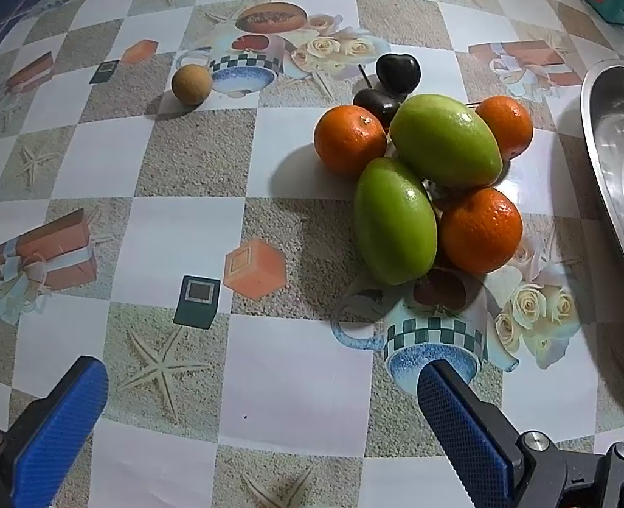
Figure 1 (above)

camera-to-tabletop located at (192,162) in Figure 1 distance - 20.1 centimeters
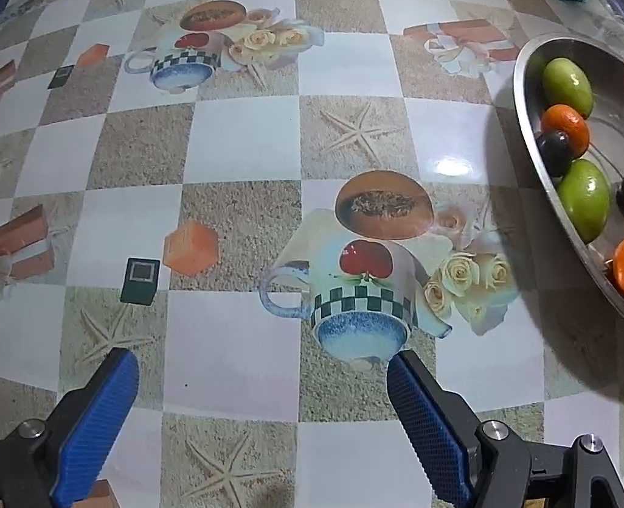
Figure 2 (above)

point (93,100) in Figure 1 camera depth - 22.4 centimeters
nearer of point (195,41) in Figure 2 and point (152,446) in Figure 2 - point (152,446) in Figure 2
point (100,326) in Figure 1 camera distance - 17.0 centimeters
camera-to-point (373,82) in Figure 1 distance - 21.7 centimeters
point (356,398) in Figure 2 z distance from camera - 16.7 centimeters
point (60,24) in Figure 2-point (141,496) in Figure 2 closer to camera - point (141,496) in Figure 2
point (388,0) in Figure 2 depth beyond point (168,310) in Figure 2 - 7.2 centimeters
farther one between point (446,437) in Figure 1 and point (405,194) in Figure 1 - point (405,194) in Figure 1
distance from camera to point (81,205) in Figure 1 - 19.5 centimeters
